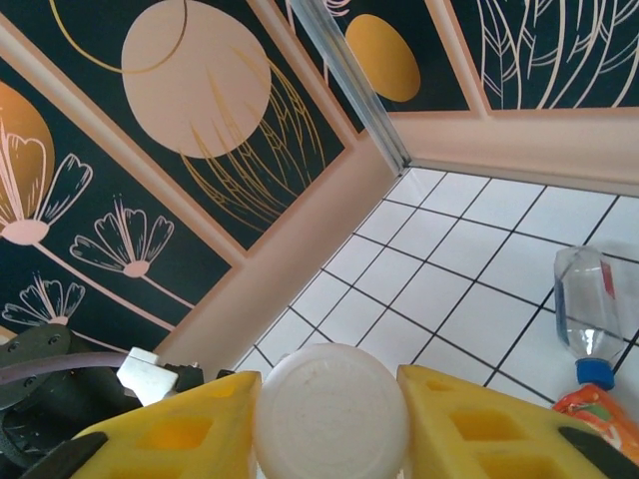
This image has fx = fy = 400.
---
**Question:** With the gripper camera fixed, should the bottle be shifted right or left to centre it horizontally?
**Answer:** Left.

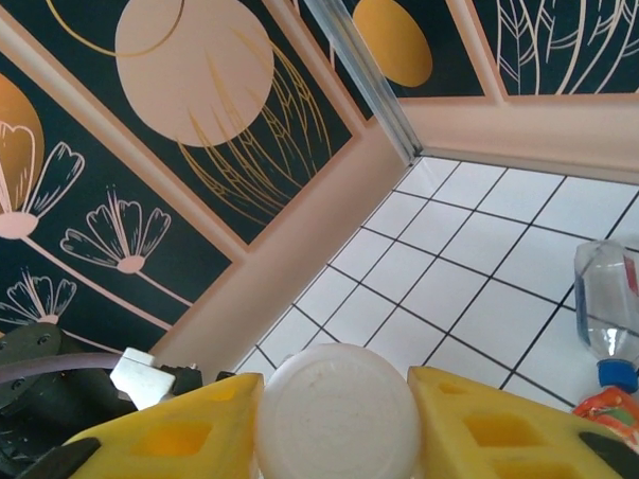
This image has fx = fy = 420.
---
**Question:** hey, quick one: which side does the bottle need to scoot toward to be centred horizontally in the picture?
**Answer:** Left.

